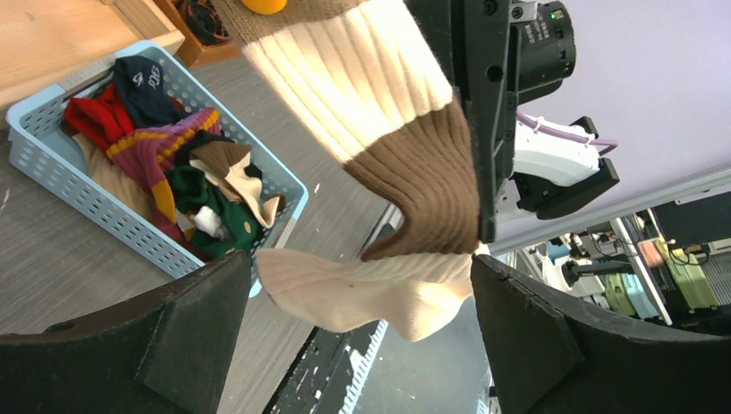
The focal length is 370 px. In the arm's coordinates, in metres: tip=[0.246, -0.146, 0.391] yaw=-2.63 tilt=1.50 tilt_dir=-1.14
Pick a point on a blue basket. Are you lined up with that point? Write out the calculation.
Blue basket: pixel (46, 155)
Going straight down, the gripper lands at: (359, 254)
Error right in the picture ≈ -0.118 m
Error up in the picture ≈ 0.167 m
Picture right, in the arm's axes = (cos(yaw), sin(yaw)) = (cos(-2.63), sin(-2.63)) = (-0.872, -0.490)
Picture up, in the arm's axes = (-sin(yaw), cos(yaw)) = (0.490, -0.872)
Move = error right · picture right + error up · picture up = -0.118 · (-0.872, -0.490) + 0.167 · (0.490, -0.872) = (0.185, -0.088) m
Target = tip + move = (0.246, -0.146) + (0.185, -0.088) = (0.431, -0.234) m
Distance to move = √(0.185² + (-0.088)²) = 0.205 m
Lined up (within 0.02 m)? 0.205 ≥ 0.02, so no
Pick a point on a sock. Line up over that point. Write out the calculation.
Sock: pixel (153, 111)
Going straight down, the gripper lands at: (359, 254)
Error right in the picture ≈ -0.054 m
Error up in the picture ≈ 0.288 m
Picture right, in the arm's axes = (cos(yaw), sin(yaw)) = (cos(-2.63), sin(-2.63)) = (-0.872, -0.490)
Picture up, in the arm's axes = (-sin(yaw), cos(yaw)) = (0.490, -0.872)
Move = error right · picture right + error up · picture up = -0.054 · (-0.872, -0.490) + 0.288 · (0.490, -0.872) = (0.188, -0.225) m
Target = tip + move = (0.246, -0.146) + (0.188, -0.225) = (0.434, -0.371) m
Distance to move = √(0.188² + (-0.225)²) = 0.293 m
Already lined up (within 0.02 m)? 0.293 ≥ 0.02, so no
